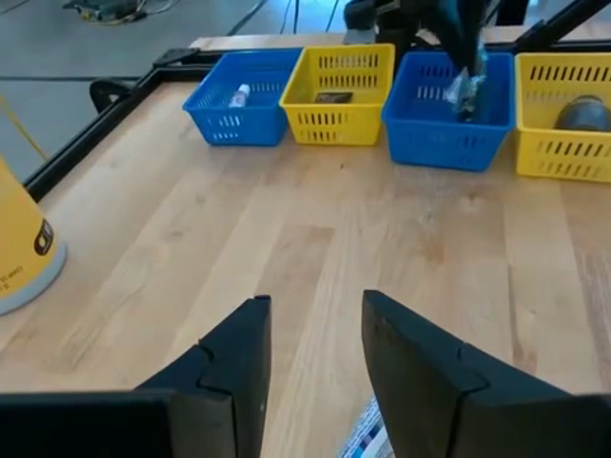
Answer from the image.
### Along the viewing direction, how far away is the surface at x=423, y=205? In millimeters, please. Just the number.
382

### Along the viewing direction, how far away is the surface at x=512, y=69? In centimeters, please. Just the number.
42.2

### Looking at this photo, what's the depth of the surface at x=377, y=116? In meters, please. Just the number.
0.424

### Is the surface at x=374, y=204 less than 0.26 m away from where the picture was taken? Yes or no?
No

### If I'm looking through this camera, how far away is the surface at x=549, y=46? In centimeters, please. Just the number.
47.6

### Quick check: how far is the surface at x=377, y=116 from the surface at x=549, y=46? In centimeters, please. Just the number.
22.3

